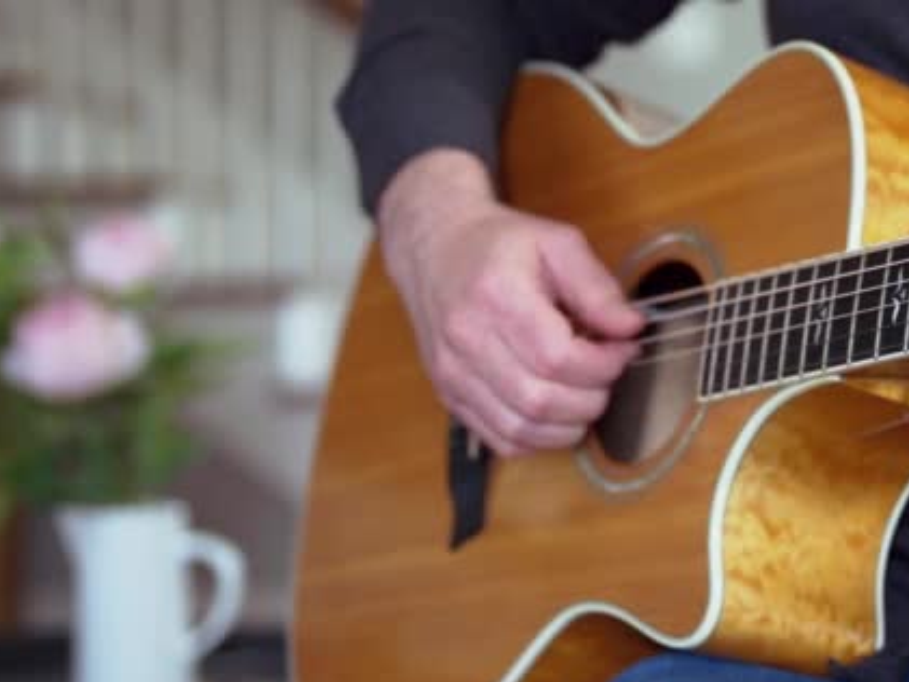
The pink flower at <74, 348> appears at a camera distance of 199.3 cm.
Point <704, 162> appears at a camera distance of 134.6 cm.
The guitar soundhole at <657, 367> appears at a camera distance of 134.9 cm.
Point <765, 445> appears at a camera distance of 123.8 cm.
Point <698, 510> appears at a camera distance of 124.2 cm.
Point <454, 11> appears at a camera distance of 154.3 cm.
